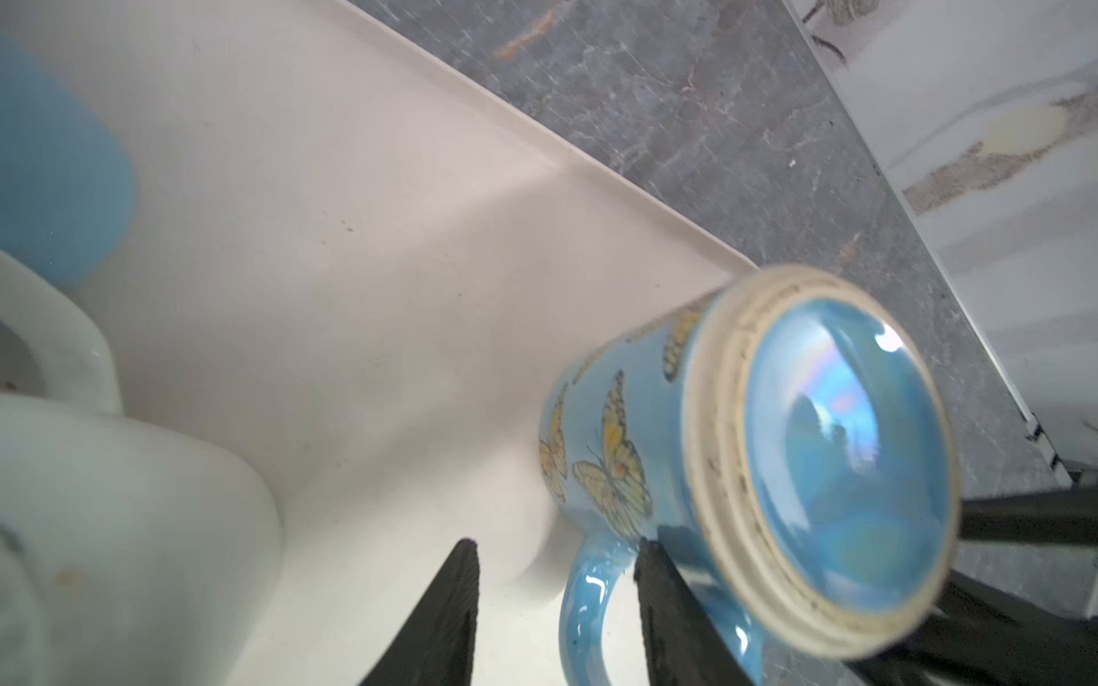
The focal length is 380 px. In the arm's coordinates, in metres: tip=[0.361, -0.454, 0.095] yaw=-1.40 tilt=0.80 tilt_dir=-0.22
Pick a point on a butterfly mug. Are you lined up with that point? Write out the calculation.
Butterfly mug: pixel (745, 434)
Spot straight below the gripper: (492, 509)
Offset right in the image: about 0.020 m
Offset up in the image: about 0.026 m
Image right, in the arm's axes = (cos(yaw), sin(yaw)) = (cos(-1.40), sin(-1.40)) = (0.170, -0.985)
Image up, in the arm's axes = (-sin(yaw), cos(yaw)) = (0.985, 0.170)
Move = offset right * image right + offset up * image up = 0.020 * (0.170, -0.985) + 0.026 * (0.985, 0.170) = (0.029, -0.015) m
Goal = tip + move = (0.361, -0.454) + (0.029, -0.015) = (0.390, -0.469) m
Distance to move = sqrt(0.029^2 + (-0.015)^2) = 0.033 m
Lined up (within 0.02 m)? 0.033 >= 0.02, so no
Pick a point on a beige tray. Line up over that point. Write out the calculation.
Beige tray: pixel (356, 287)
Spot straight below the gripper: (492, 509)
Offset right in the image: about -0.062 m
Offset up in the image: about 0.086 m
Image right, in the arm's axes = (cos(yaw), sin(yaw)) = (cos(-1.40), sin(-1.40)) = (0.170, -0.985)
Image up, in the arm's axes = (-sin(yaw), cos(yaw)) = (0.985, 0.170)
Move = offset right * image right + offset up * image up = -0.062 * (0.170, -0.985) + 0.086 * (0.985, 0.170) = (0.074, 0.076) m
Goal = tip + move = (0.361, -0.454) + (0.074, 0.076) = (0.435, -0.378) m
Distance to move = sqrt(0.074^2 + 0.076^2) = 0.106 m
Lined up before the move (within 0.02 m)? 0.106 >= 0.02, so no
